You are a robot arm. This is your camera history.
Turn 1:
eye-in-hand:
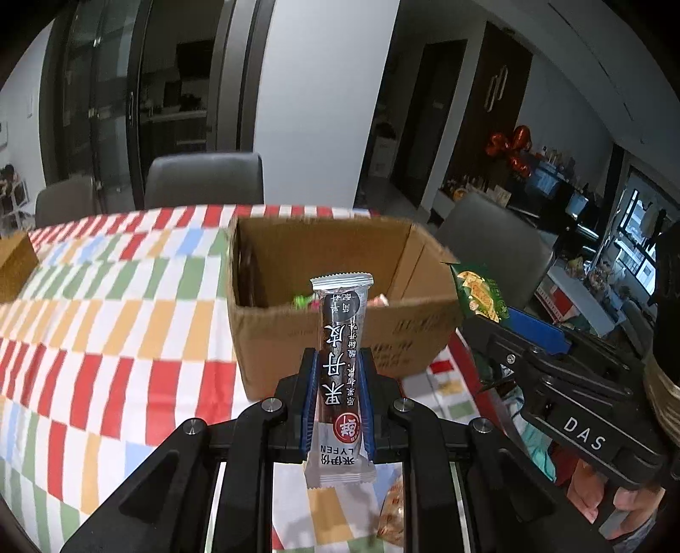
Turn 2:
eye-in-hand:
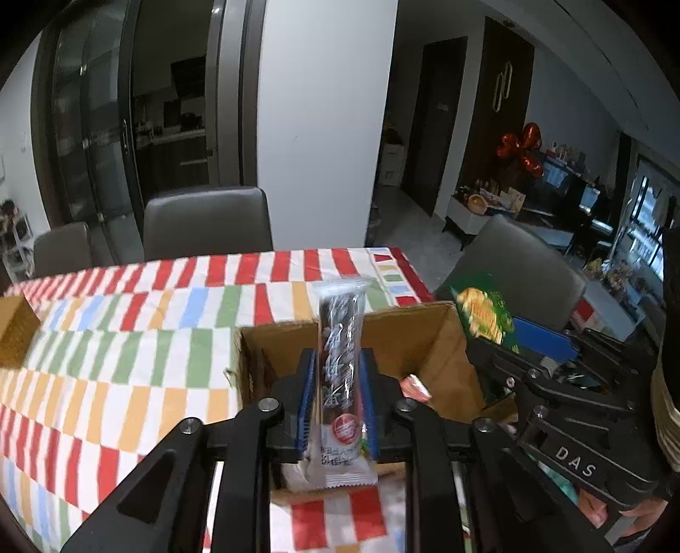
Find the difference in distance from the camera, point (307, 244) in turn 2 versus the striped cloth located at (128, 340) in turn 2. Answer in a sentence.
Point (307, 244) in turn 2 sits 1122 mm further back.
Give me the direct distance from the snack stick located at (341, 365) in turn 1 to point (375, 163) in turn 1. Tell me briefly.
3609 mm or so.
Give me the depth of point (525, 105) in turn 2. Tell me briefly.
About 1519 mm.
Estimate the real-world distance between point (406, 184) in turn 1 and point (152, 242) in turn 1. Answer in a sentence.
I'd say 3136 mm.
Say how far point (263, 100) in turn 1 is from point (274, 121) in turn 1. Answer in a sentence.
The distance is about 126 mm.
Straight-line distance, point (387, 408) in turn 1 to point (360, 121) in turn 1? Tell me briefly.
Roughly 1407 mm.
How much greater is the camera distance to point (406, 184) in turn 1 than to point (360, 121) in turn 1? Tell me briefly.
About 1882 mm further away.
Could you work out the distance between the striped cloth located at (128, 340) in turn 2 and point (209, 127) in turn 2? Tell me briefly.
Roughly 1296 mm.
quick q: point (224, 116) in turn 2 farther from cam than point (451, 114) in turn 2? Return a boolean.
false
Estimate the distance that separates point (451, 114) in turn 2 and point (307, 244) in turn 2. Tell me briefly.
About 2104 mm.
